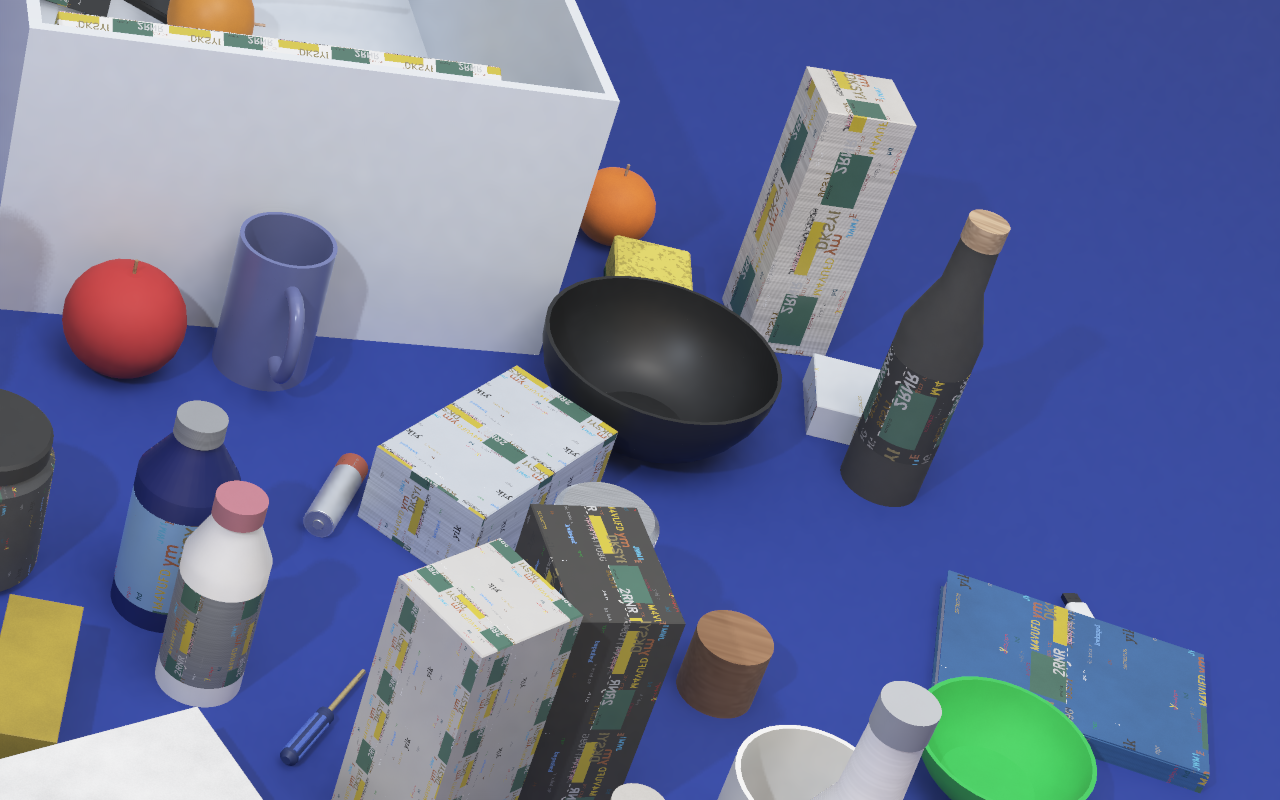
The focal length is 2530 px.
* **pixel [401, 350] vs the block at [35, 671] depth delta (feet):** 1.4
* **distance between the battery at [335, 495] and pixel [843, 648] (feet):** 1.2
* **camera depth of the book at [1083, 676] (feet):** 5.6
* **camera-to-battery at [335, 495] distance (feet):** 5.4
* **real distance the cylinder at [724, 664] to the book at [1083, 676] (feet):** 0.9
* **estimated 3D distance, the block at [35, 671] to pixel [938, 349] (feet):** 2.2
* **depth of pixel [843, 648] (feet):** 5.5
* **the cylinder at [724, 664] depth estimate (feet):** 5.2
